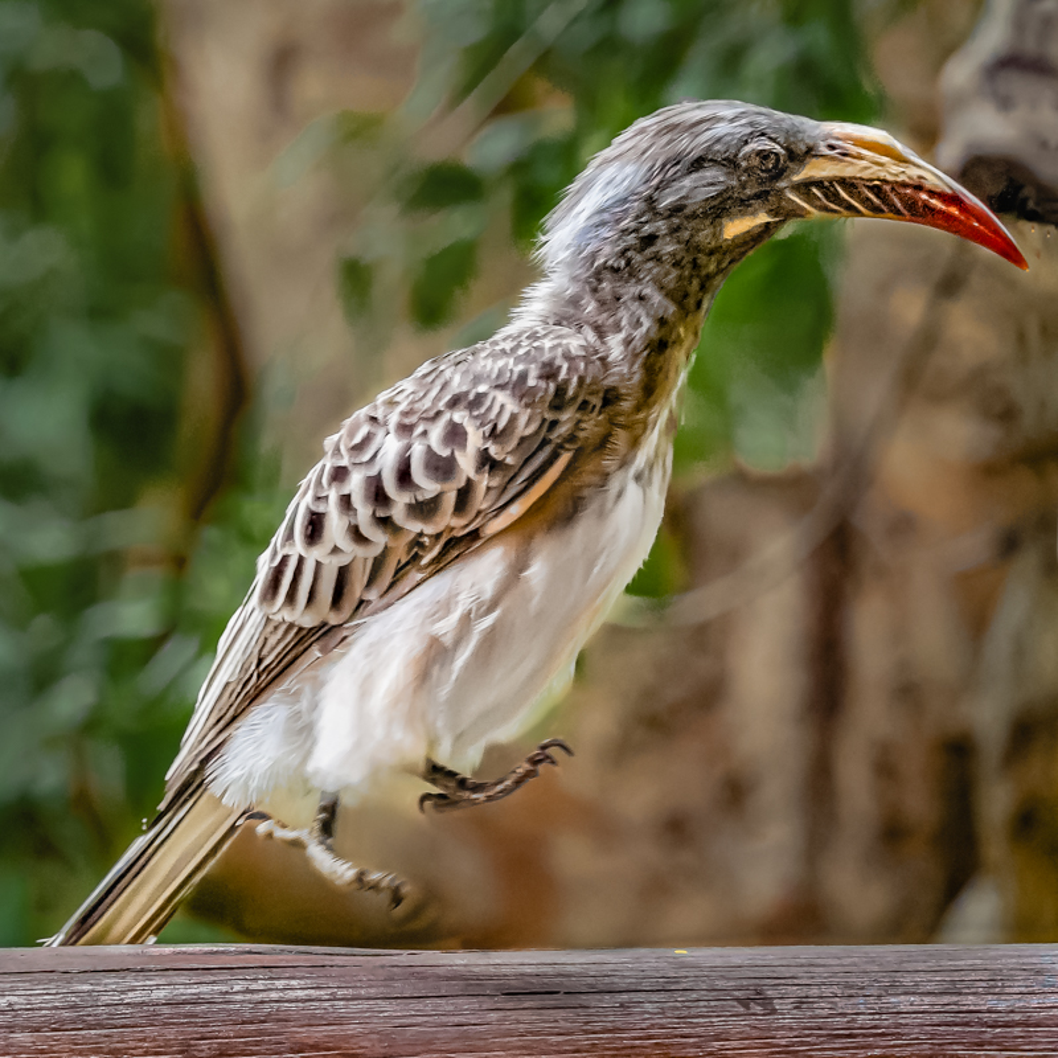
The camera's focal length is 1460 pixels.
lens-to-bird distance = 0.423 metres
estimated depth of the spot at (x=610, y=450) = 0.427 metres
the spot at (x=815, y=5) depth from viewpoint = 0.500 metres
camera range to the spot at (x=810, y=462) = 0.519 metres
the spot at (x=972, y=322) depth value = 0.538 metres
